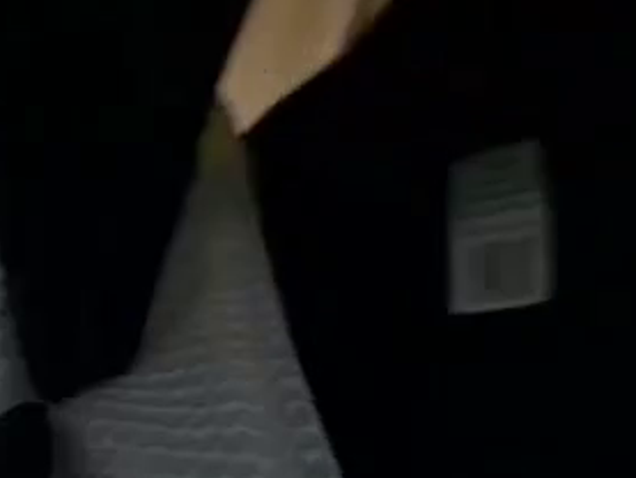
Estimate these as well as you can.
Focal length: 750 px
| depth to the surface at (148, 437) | 101 mm |
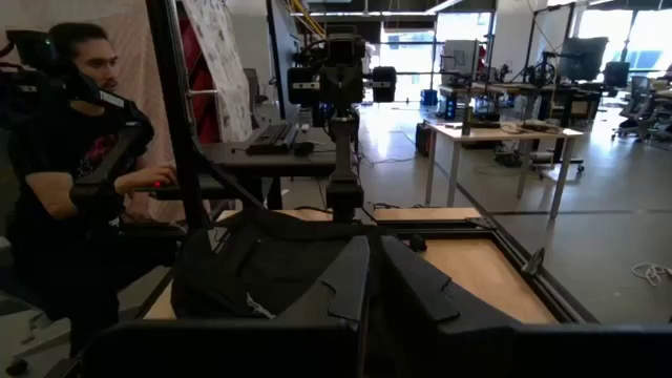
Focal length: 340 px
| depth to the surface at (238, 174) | 1093 mm |
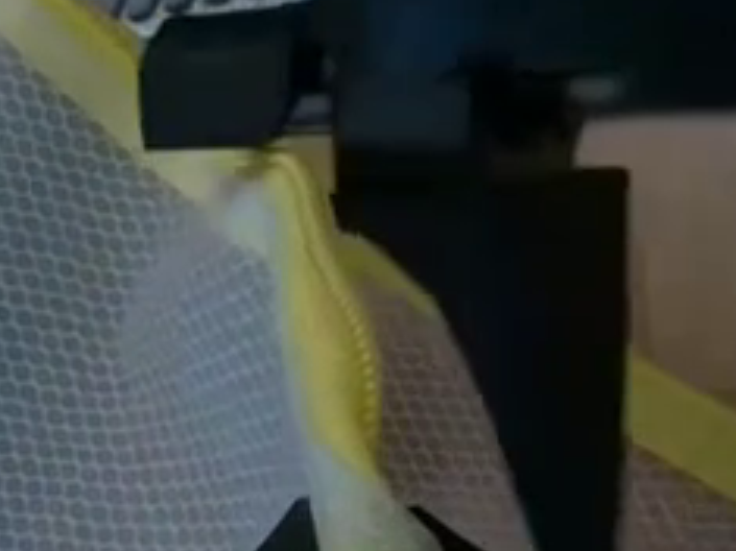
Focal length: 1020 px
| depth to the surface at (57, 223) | 180 mm |
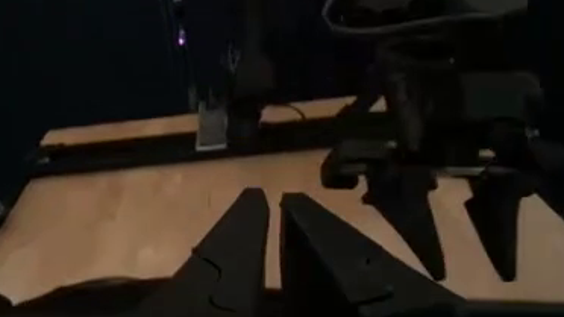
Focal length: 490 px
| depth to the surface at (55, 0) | 1250 mm |
